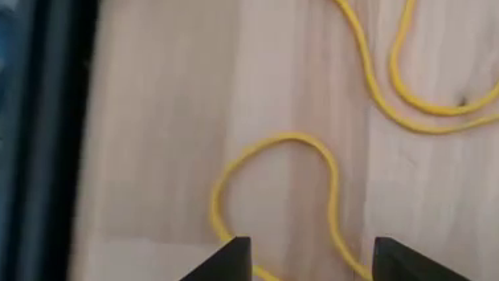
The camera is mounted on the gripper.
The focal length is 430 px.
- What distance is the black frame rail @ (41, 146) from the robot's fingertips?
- 9.5 cm
